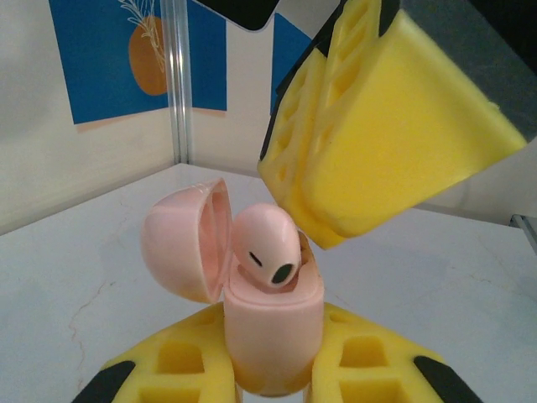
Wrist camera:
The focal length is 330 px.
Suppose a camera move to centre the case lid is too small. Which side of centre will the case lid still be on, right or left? left
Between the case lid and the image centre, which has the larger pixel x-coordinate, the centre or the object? the centre
